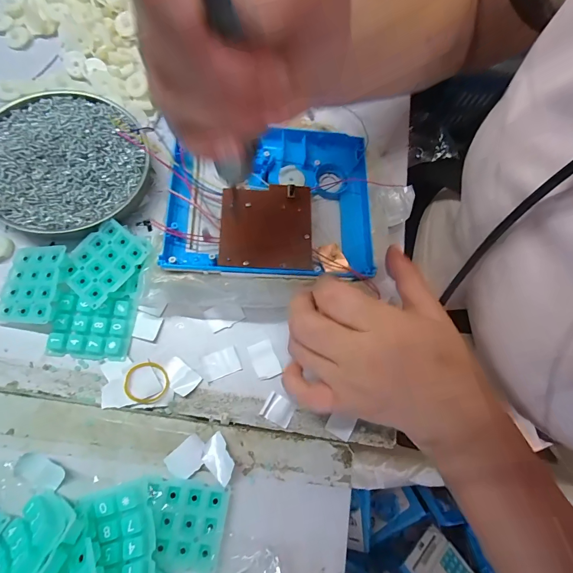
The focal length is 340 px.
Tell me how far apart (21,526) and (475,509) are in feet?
0.907

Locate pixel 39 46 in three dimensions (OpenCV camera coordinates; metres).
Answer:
(-0.248, -0.241, 0.338)

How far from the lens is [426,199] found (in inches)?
16.23

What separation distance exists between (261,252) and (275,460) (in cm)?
15.3

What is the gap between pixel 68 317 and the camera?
257 mm

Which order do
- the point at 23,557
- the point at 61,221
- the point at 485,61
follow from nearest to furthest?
the point at 23,557 < the point at 61,221 < the point at 485,61

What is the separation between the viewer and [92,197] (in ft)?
0.922

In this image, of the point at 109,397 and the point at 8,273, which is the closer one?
the point at 109,397

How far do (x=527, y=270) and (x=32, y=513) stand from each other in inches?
13.00

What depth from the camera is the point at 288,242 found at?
26.7 centimetres

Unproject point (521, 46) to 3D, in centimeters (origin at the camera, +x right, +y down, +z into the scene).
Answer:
(20.3, -20.7, 29.0)

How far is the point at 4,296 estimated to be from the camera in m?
0.255

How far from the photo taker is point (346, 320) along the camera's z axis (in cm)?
19.9

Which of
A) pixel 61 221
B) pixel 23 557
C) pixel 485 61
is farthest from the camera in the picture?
pixel 485 61

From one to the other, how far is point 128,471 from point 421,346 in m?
0.211

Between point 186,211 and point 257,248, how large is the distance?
65 millimetres

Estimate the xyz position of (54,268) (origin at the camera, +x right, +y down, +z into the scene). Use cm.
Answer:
(-17.3, -1.3, 25.2)

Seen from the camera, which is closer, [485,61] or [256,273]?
[256,273]

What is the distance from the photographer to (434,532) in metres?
0.693

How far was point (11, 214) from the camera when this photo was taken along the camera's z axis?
0.263 m

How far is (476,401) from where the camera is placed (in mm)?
207

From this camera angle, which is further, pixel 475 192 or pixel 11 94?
pixel 11 94

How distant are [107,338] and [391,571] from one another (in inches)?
29.73
